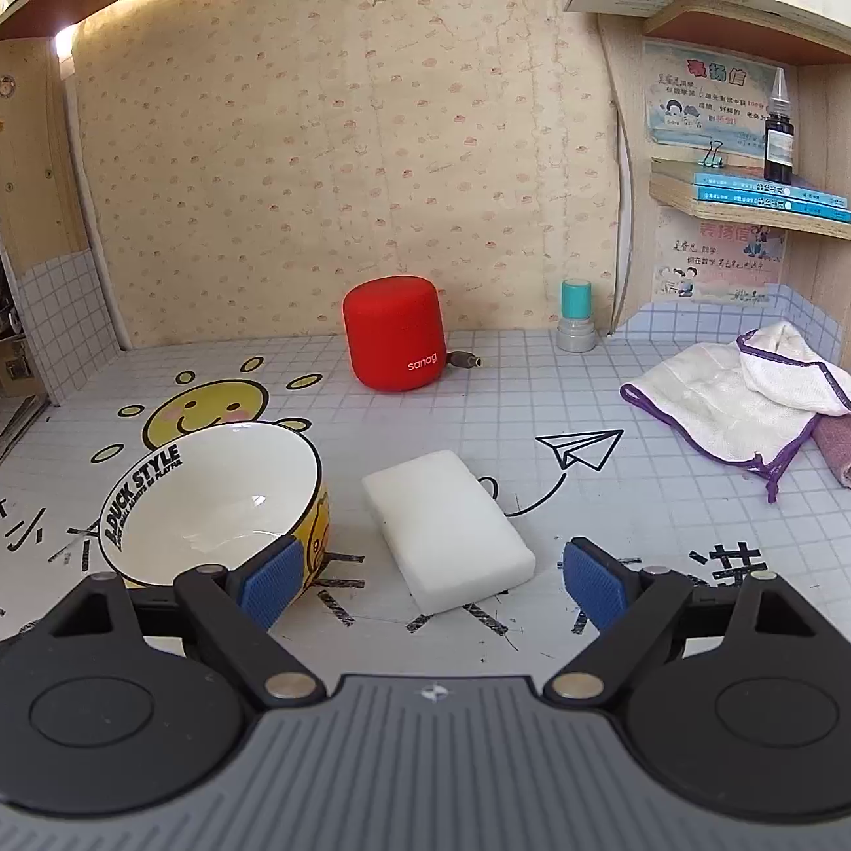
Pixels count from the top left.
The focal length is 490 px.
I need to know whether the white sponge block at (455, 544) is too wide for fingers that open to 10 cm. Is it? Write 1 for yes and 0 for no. 0
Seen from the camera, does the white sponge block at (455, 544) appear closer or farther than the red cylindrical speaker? closer
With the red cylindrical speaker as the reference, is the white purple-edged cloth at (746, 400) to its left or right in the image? right
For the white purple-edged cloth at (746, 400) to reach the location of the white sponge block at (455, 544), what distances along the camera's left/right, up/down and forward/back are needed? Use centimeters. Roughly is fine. left by 23, down by 8, back by 9
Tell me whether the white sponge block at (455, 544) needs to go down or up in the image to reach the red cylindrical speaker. up
